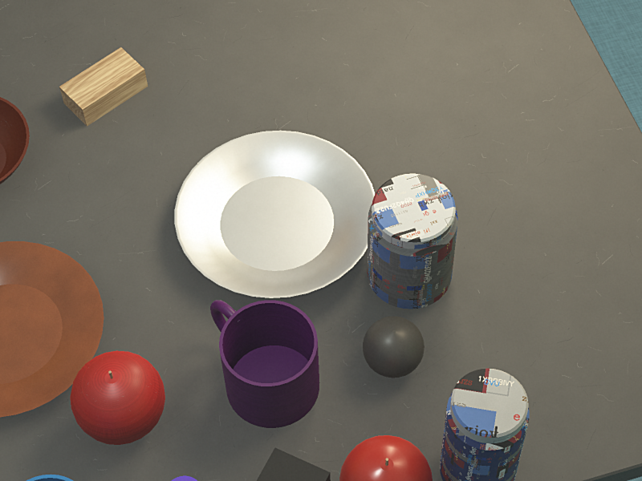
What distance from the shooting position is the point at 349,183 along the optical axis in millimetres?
1405

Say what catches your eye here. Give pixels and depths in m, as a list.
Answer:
- jar (411, 240): 1.244 m
- block (103, 86): 1.465 m

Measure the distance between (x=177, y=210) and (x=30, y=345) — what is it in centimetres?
19.5

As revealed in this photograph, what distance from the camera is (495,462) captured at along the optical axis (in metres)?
1.15

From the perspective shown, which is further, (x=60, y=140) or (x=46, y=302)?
(x=60, y=140)

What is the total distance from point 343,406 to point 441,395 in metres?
0.09

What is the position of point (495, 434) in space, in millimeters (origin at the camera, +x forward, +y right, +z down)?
(1119, 139, 155)

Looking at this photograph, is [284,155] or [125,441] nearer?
[125,441]

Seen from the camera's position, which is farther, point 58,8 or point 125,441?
point 58,8

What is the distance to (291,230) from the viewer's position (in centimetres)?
139.0

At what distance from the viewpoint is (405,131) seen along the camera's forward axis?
1460 mm

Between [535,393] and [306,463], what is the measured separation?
0.771 feet

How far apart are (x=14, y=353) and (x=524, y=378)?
47.8cm

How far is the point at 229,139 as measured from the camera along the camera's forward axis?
1.46 meters

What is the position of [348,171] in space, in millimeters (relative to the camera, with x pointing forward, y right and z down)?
(1409, 28, -69)

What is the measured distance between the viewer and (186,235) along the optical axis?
136.9 cm

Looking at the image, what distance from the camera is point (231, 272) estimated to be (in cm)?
135.5

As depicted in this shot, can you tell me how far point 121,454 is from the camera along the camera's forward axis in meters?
1.26
